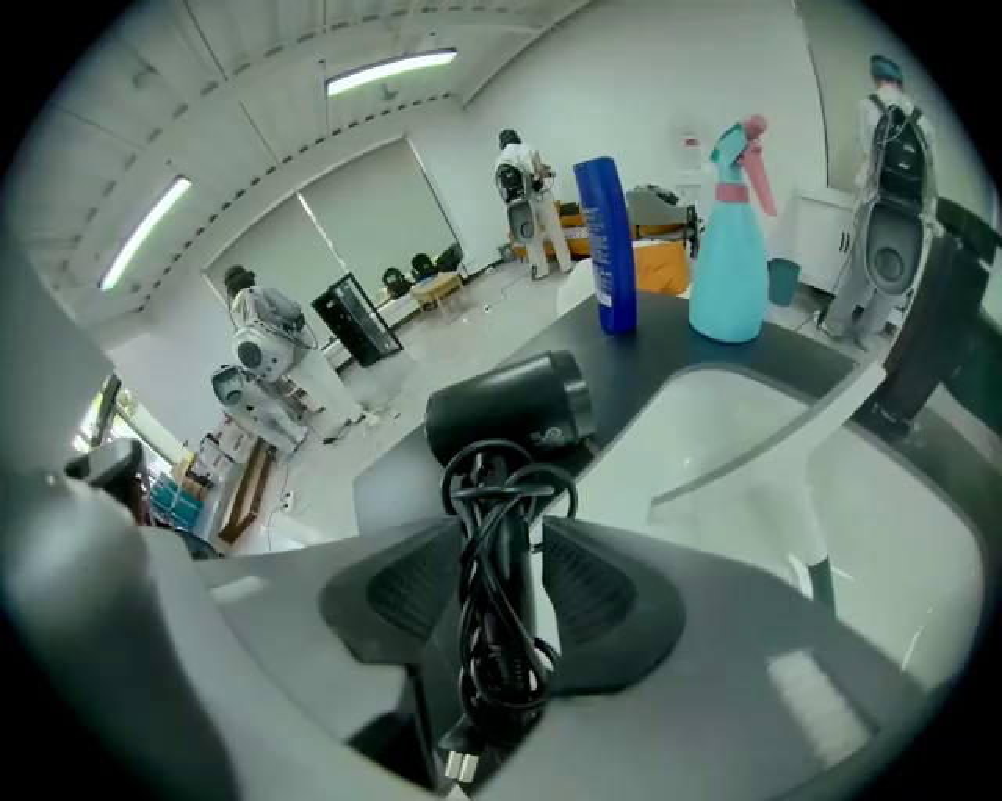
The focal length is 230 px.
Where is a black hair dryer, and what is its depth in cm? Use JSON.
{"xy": [509, 410], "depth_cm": 15.0}
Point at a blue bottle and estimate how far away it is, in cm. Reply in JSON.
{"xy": [605, 243], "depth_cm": 18.2}
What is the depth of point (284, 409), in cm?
272.9
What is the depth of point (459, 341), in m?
2.326
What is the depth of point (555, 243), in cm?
232.3
